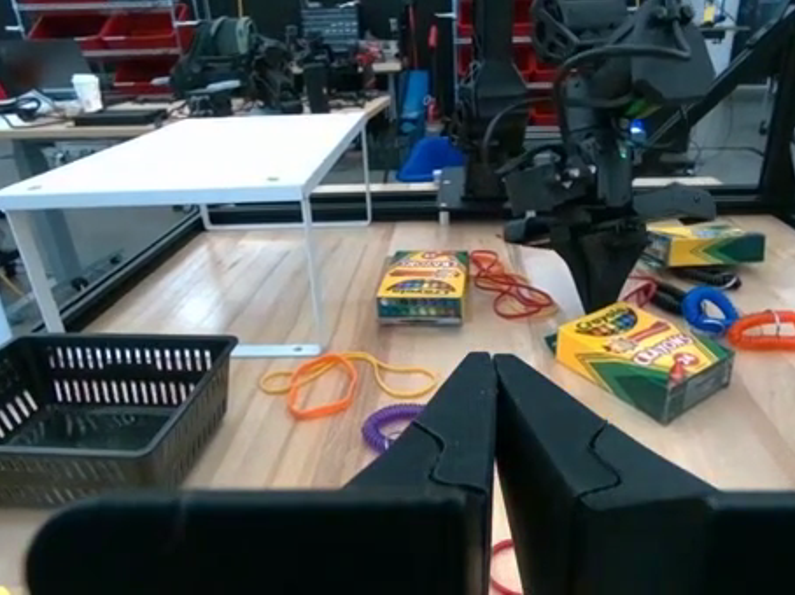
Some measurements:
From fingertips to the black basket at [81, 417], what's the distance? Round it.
Around 38 cm.
